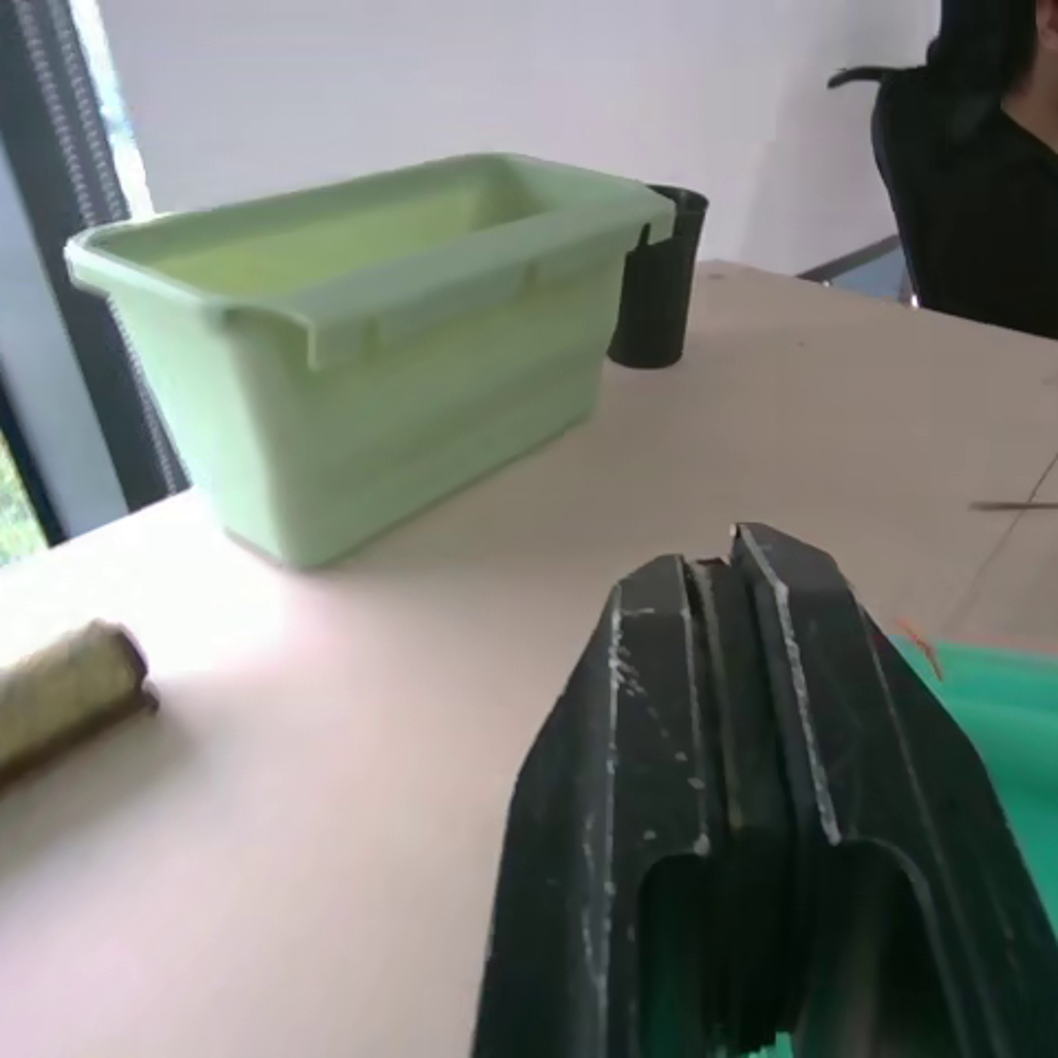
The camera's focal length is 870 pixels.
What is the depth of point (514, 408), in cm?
49.2
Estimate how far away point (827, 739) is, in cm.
6.1
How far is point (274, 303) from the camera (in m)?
0.330
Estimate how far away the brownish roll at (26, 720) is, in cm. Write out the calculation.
Physical size ≈ 3.8 cm
Edge pixels: (0, 670), (47, 760)
Apparent size = √((47 − 0)² + (760 − 670)²) = 102 px
Depth = focal length × physical size / apparent size = 870 × 3.8 / 102 = 32.4 cm
